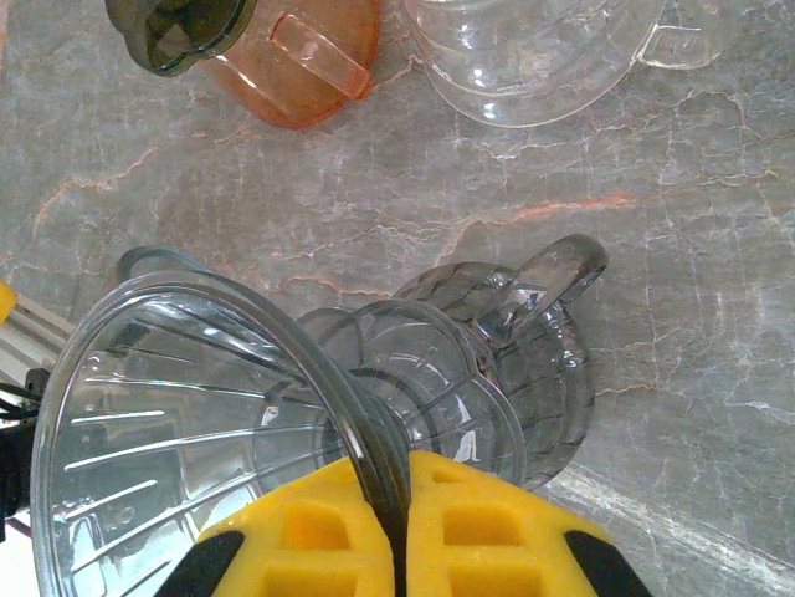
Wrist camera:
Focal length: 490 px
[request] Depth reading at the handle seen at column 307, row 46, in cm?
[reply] 20.3
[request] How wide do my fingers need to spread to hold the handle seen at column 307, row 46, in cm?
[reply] 1.4
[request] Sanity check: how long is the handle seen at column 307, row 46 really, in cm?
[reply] 4.8
